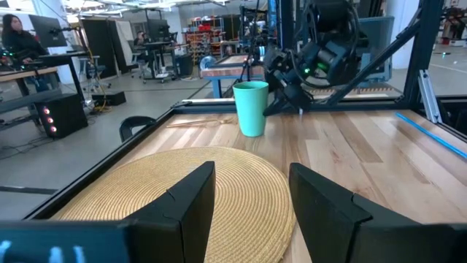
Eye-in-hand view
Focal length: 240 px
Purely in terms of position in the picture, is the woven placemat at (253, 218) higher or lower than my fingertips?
The woven placemat at (253, 218) is lower in the picture.

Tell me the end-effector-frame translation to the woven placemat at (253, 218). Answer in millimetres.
Move the gripper 15 millimetres right, 166 millimetres down and 169 millimetres forward.

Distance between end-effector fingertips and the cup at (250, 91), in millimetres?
I'd put it at 431 millimetres.

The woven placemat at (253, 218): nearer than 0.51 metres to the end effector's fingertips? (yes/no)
Yes.

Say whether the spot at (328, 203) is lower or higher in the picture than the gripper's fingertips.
The spot at (328, 203) is lower in the picture.

